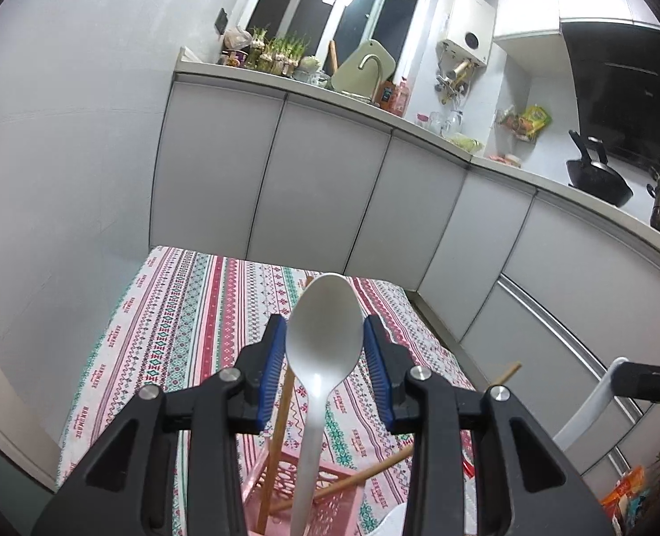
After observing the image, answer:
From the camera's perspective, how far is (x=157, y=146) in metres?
0.750

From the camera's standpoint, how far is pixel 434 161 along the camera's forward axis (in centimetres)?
108.6

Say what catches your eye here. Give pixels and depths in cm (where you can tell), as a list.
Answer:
- white plastic spoon [324,329]: 11.7 cm
- pink perforated plastic basket [331,509]

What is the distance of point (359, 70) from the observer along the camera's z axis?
1203mm

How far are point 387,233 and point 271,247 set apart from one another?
0.450m

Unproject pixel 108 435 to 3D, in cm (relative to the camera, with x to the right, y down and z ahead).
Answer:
(-5.2, 3.9, 4.7)

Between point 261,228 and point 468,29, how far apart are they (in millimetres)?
1631

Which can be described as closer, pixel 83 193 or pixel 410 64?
pixel 83 193

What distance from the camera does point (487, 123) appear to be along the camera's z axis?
1.325 metres

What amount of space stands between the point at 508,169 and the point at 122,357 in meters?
1.222

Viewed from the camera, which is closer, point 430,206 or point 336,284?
point 336,284

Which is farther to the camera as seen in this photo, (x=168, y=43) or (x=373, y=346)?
(x=168, y=43)

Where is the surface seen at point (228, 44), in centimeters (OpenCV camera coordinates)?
(-47.3, -103.1, 102.8)

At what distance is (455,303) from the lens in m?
1.168

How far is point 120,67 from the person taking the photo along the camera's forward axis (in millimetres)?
374

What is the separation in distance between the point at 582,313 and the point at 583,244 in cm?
20.5

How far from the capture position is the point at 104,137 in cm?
43.4

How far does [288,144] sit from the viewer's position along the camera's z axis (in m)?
0.896
